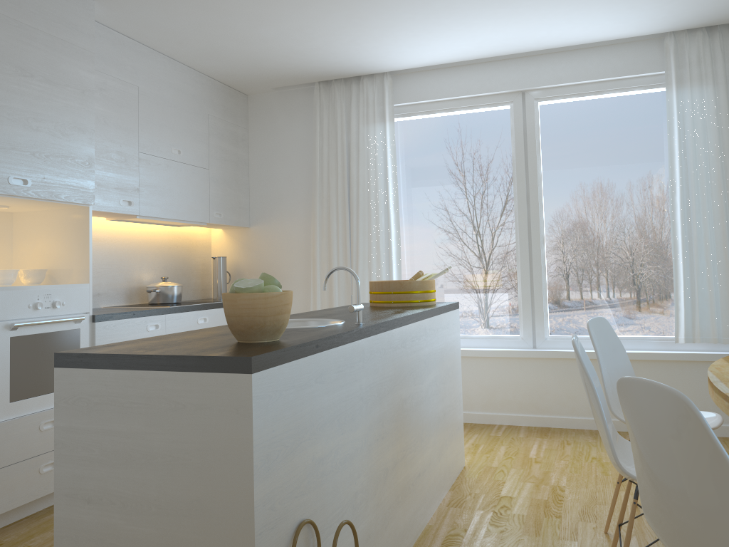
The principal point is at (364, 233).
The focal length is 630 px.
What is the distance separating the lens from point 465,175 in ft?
16.0

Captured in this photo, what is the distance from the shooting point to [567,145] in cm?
463

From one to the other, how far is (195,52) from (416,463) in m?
3.14

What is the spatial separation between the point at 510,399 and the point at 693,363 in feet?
4.08

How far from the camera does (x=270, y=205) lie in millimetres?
5353

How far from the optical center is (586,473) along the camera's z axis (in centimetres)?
347

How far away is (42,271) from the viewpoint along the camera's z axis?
3.42m

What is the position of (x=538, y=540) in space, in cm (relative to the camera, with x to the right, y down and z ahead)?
(73, 128, 264)

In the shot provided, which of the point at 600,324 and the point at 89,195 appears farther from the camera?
the point at 89,195

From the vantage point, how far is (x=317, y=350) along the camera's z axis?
1.82 metres

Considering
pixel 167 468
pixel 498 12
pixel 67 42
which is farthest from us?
pixel 498 12

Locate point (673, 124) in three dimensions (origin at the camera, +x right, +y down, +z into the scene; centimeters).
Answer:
(210, -74, 428)

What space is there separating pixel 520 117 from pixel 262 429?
3761 mm

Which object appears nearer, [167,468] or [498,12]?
[167,468]

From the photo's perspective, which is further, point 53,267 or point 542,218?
point 542,218

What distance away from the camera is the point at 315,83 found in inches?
204

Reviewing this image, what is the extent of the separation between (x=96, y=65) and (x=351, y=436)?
2896 mm

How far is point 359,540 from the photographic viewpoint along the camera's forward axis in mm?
2058

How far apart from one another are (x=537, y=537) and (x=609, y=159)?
2.80 m

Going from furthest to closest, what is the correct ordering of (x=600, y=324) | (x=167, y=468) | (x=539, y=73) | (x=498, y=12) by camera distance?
1. (x=539, y=73)
2. (x=498, y=12)
3. (x=600, y=324)
4. (x=167, y=468)

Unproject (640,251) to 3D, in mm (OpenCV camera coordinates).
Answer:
(1941, 127, 4432)

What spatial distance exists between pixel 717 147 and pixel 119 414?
13.1ft

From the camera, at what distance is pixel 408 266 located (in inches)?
197
